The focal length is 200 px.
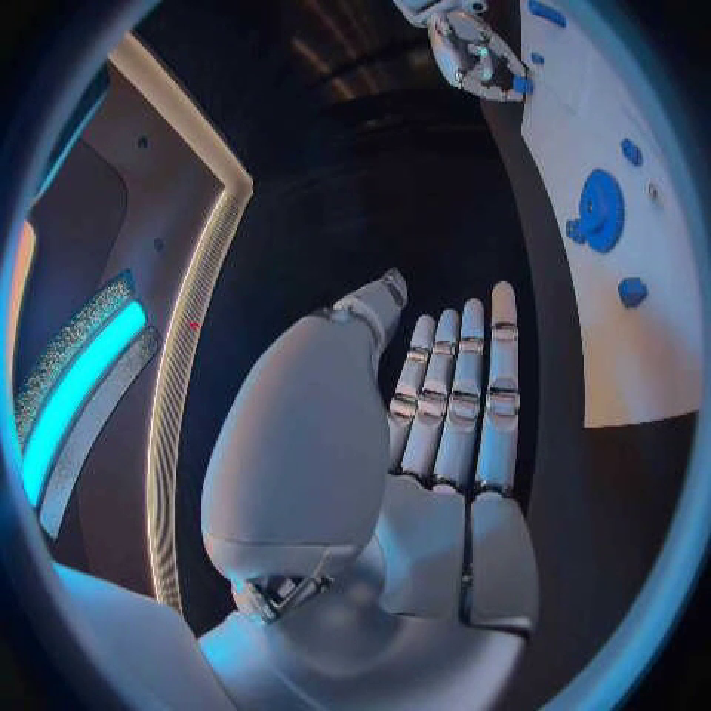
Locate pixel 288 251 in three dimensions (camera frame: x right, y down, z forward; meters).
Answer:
(-0.354, -0.417, 0.913)

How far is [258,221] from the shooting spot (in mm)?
1131

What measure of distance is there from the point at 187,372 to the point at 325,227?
1061mm

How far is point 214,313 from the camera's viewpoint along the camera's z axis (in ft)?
3.364

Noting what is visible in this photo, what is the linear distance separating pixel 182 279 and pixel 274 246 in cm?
71.7

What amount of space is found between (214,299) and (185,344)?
290 millimetres

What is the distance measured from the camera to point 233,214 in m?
1.245

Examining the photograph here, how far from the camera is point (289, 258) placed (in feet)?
2.922

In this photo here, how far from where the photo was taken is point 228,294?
1.014 meters

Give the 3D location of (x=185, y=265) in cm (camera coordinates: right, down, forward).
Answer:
(-117.3, -48.7, 100.4)

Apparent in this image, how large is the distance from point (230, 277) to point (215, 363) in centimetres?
45.2

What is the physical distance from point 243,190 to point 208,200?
1.042 feet

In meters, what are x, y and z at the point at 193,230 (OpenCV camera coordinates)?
(-1.196, -0.724, 1.042)

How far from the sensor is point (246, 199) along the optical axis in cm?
132.8

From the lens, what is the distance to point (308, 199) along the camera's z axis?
0.984 metres

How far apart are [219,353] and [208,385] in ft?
0.516

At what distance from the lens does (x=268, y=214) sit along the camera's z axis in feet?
3.619

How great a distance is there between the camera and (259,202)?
48.02 inches
